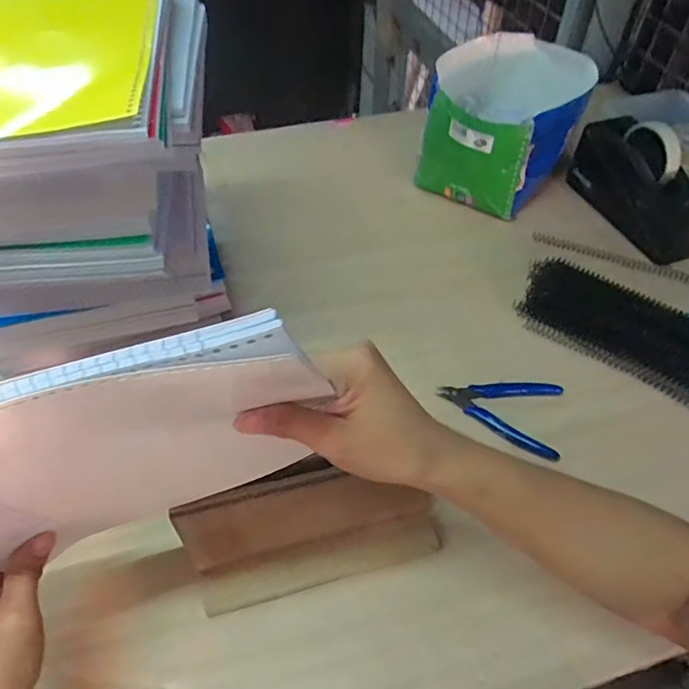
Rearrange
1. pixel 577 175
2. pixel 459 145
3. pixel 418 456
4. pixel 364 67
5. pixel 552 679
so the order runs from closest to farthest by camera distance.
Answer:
pixel 418 456 → pixel 552 679 → pixel 459 145 → pixel 577 175 → pixel 364 67

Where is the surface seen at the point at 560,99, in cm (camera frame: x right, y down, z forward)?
(31.9, -36.1, 80.8)

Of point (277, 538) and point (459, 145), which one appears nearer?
point (277, 538)

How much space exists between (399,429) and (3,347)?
444mm

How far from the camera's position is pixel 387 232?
757 millimetres

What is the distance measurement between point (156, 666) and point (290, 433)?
0.813 ft

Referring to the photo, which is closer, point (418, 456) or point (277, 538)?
point (418, 456)

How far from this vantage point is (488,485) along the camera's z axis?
1.031 ft

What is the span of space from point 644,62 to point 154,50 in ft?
3.399

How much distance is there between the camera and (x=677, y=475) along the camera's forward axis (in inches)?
22.17

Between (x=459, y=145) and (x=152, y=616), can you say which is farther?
(x=459, y=145)

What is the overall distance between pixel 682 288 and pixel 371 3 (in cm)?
203.7

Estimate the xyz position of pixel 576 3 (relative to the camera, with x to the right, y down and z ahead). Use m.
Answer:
(0.434, -0.638, 1.027)

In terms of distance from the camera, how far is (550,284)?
0.654 meters

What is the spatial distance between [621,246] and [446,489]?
0.590m

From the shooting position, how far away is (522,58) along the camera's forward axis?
2.793 ft

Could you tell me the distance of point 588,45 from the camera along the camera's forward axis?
1.049 meters

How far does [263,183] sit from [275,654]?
63.3cm

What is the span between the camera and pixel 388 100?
2.275 meters

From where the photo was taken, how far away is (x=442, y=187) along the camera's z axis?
0.797 m

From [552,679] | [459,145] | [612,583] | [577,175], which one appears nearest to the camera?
[612,583]

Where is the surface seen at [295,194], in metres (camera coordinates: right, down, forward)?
(-0.072, -0.220, 0.808)

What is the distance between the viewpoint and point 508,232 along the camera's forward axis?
2.480ft
